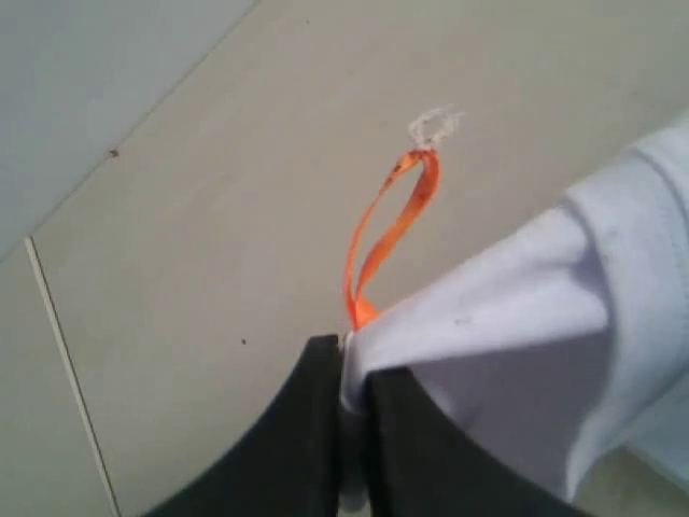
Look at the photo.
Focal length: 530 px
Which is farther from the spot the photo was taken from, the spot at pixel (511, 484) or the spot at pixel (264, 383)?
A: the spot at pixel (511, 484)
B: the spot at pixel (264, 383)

B: the spot at pixel (264, 383)

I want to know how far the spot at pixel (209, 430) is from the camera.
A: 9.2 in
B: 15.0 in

B: 15.0 in

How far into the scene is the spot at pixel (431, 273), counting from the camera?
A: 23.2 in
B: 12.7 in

B: 12.7 in

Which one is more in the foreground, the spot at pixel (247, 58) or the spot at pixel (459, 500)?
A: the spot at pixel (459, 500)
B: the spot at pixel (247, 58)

A: the spot at pixel (459, 500)

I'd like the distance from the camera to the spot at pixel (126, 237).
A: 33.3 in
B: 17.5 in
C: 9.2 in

B: 17.5 in

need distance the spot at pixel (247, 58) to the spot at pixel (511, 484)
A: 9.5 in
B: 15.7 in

B: 15.7 in

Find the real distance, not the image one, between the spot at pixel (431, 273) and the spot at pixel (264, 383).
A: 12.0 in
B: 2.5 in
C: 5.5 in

C: 5.5 in

